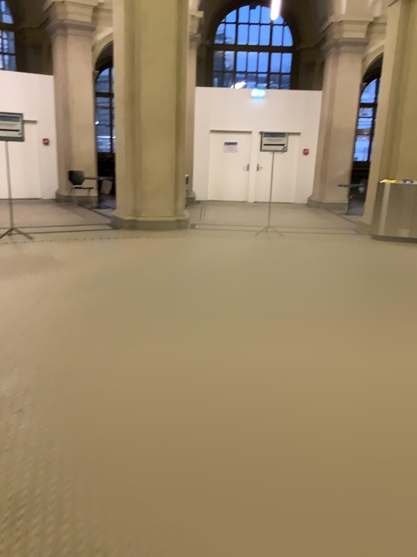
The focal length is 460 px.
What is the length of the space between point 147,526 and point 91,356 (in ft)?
5.09

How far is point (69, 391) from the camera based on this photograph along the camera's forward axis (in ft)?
8.81

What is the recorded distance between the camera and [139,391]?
8.91 ft

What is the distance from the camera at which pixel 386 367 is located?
3141mm

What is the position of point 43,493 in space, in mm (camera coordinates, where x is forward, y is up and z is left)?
(1880, -899, 668)

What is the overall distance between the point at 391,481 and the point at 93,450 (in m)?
1.36

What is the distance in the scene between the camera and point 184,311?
407 centimetres

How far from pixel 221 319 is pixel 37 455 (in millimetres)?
2042

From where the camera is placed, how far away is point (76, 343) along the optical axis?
10.9ft

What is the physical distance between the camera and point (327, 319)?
13.1 feet

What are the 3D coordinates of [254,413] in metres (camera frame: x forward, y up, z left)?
(2.54, -0.77, -0.25)

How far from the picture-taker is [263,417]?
2.50 meters

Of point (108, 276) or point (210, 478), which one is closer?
point (210, 478)

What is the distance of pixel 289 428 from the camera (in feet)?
7.89

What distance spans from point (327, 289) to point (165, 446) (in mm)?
3094

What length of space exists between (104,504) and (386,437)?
1426 mm

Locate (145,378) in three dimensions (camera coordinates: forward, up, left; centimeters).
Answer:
(288, -66, 39)

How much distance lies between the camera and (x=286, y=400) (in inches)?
106

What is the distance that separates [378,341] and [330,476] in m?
1.75
